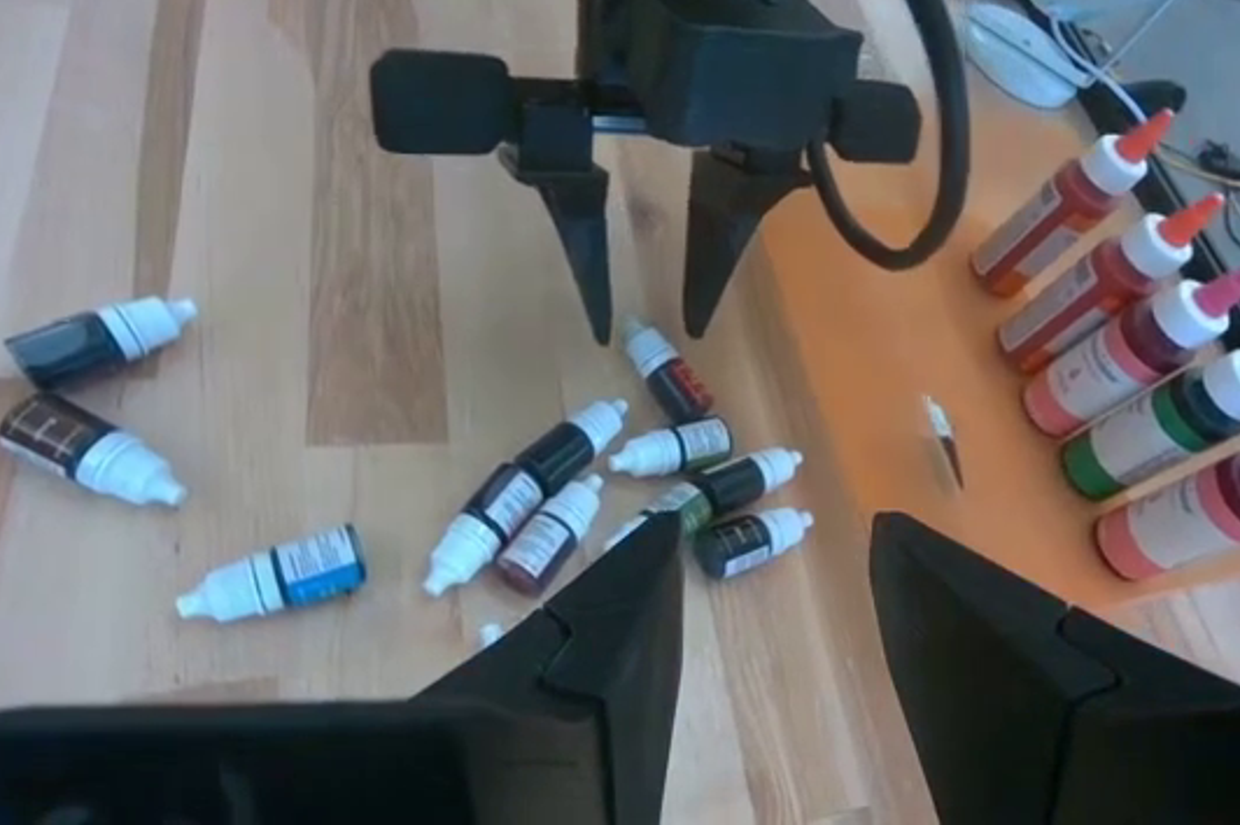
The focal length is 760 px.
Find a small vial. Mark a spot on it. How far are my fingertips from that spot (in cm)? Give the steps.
Where the fingertips would meet: pixel (779, 538), depth ≈ 10.9 cm
Small vial: pixel (59, 436), depth ≈ 21.2 cm
Ahead = object depth − fingertip depth = 21.2 − 10.9 = 10.3 cm
Right of the fingertips ≈ -19.3 cm
Down from the fingertips ≈ -1.1 cm
Distance = √(ahead² + right² + down²) = √(10.3² + (-19.3)² + (-1.1)²) = 21.9 cm
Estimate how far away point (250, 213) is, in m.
0.287
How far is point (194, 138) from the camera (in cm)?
29.3
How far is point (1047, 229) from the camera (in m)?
0.390
